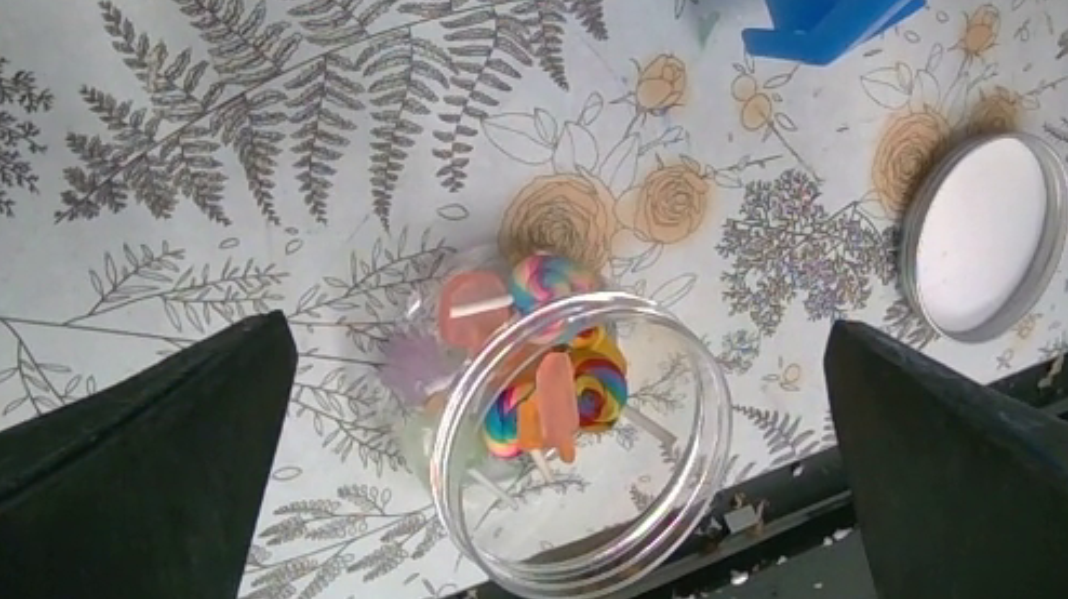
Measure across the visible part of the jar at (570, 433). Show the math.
Actual size ≈ 10.3 cm
Edge pixels: (437, 277), (671, 552)
Size in the image = √((671 - 437)² + (552 - 277)²) = 361 px
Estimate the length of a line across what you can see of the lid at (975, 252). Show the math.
Actual size ≈ 8.7 cm
Edge pixels: (936, 330), (1033, 137)
Size in the image = √((1033 - 936)² + (330 - 137)²) = 216 px
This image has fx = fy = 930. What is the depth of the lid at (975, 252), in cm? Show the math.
Distance from the camera = focal length · actual size / size in the image = 930 · 8.7 / 216 = 37.5 cm
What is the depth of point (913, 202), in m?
0.352
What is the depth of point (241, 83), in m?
0.238
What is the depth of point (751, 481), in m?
0.375
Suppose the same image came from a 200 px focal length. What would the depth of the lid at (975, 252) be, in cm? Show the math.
Distance from the camera = focal length · actual size / size in the image = 200 · 8.7 / 216 = 8.1 cm
